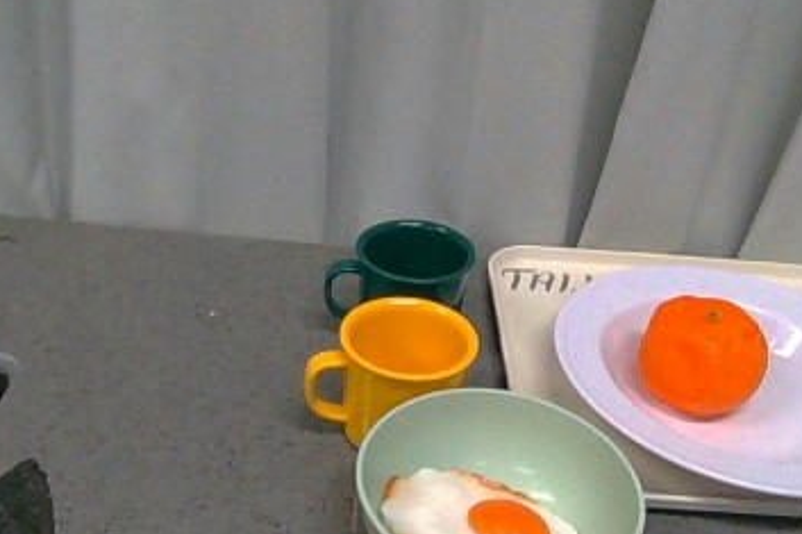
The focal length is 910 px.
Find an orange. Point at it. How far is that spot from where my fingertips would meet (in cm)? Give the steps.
Where the fingertips would meet: pixel (419, 520), depth ~ 10.2 cm
Orange: pixel (700, 351), depth ~ 52.7 cm
Ahead = object depth - fingertip depth = 52.7 - 10.2 = 42.5 cm
Right of the fingertips ~ 20.2 cm
Down from the fingertips ~ -0.9 cm
Straight-line distance = sqrt(ahead**2 + right**2 + down**2) = sqrt(42.5**2 + 20.2**2 + (-0.9)**2) = 47.1 cm
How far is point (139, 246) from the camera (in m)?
0.71
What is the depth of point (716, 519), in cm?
49.5
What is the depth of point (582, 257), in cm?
70.1
